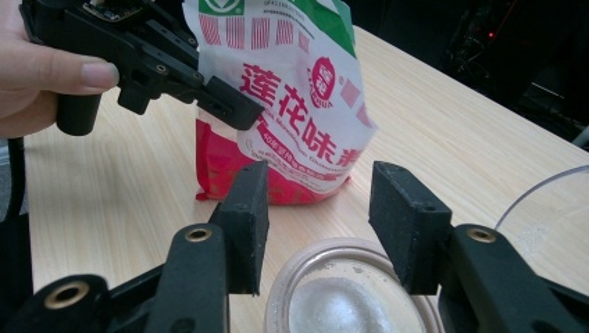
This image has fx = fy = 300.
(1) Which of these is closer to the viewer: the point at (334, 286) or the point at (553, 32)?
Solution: the point at (334, 286)
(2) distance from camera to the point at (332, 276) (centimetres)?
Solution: 15.8 centimetres
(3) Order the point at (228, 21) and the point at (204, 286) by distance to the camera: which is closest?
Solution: the point at (204, 286)
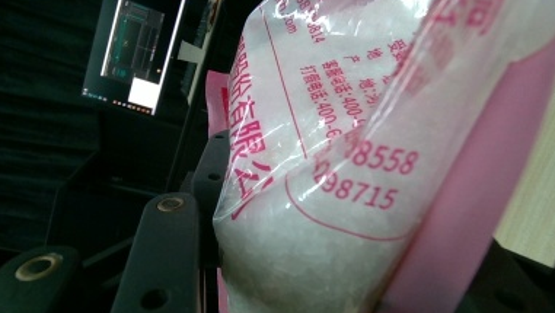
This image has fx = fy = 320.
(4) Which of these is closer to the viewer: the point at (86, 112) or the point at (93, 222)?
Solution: the point at (93, 222)
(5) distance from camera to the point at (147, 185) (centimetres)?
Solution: 195.3 centimetres
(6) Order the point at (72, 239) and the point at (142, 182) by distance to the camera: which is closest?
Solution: the point at (72, 239)
